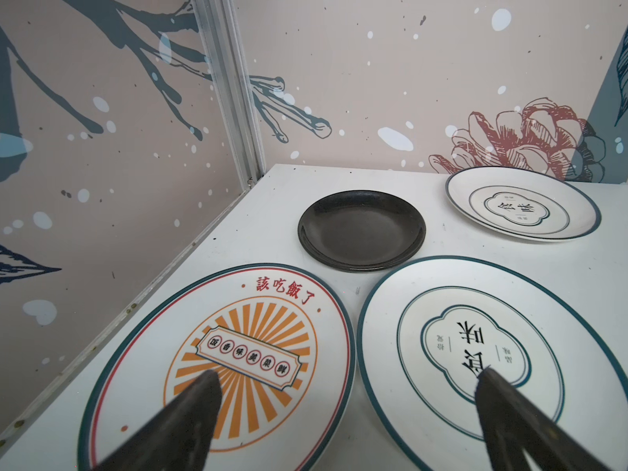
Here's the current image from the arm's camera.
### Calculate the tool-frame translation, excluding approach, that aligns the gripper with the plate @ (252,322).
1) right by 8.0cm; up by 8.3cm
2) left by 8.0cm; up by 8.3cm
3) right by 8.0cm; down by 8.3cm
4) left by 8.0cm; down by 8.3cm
4

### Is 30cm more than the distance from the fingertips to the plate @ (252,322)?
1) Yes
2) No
1

